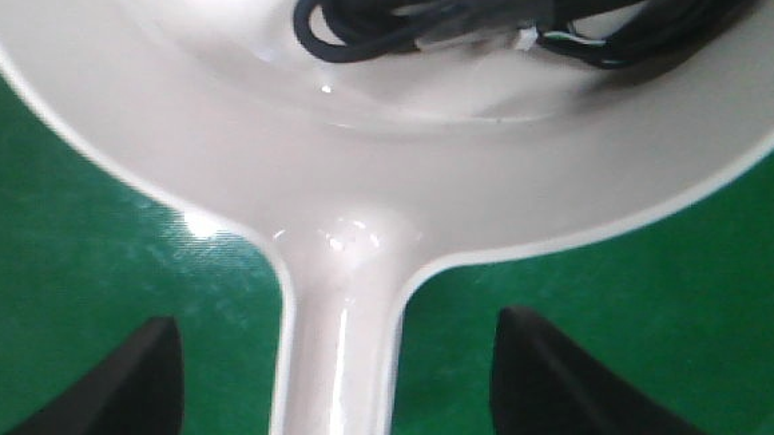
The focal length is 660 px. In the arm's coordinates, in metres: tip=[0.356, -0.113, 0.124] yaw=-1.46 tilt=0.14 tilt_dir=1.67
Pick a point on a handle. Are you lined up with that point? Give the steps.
Handle: at (348, 267)
Going straight down, the gripper lands at: (361, 244)
Gap right in the image ≈ -0.003 m
Gap up in the image ≈ -0.006 m
Image right, in the arm's axes = (cos(yaw), sin(yaw)) = (cos(-1.46), sin(-1.46)) = (0.111, -0.994)
Image up, in the arm's axes = (-sin(yaw), cos(yaw)) = (0.994, 0.111)
Move = gap right · image right + gap up · image up = -0.003 · (0.111, -0.994) + (-0.006) · (0.994, 0.111) = (-0.006, 0.002) m
Goal = tip + move = (0.356, -0.113) + (-0.006, 0.002) = (0.350, -0.111) m
Length of the move = √((-0.006)² + 0.002²) = 0.006 m
Lined up (within 0.02 m)? 0.006 < 0.02, so yes
